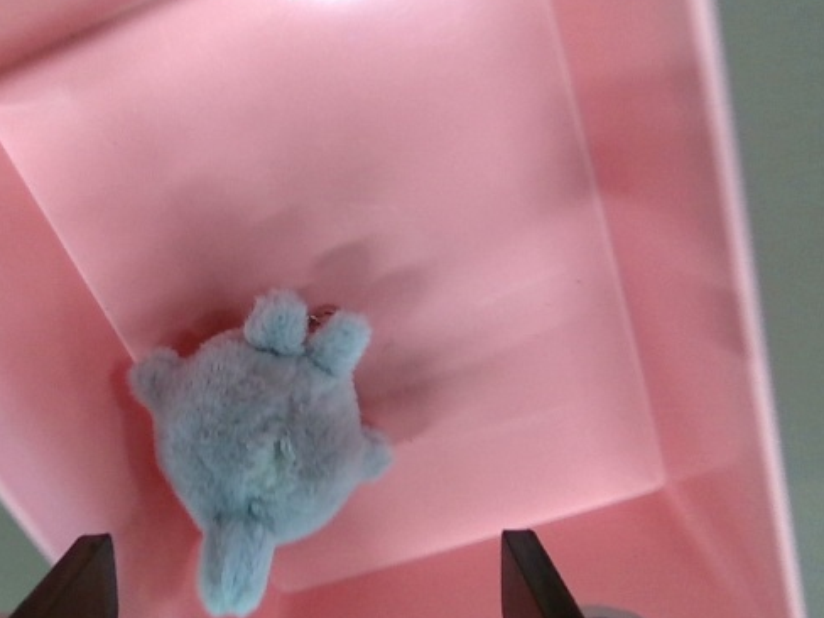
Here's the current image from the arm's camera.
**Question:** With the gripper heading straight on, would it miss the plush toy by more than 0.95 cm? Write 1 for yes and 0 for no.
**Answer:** 1

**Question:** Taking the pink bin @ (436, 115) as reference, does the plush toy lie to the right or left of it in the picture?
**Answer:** Left.

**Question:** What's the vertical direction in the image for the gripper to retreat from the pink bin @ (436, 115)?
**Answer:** Down.

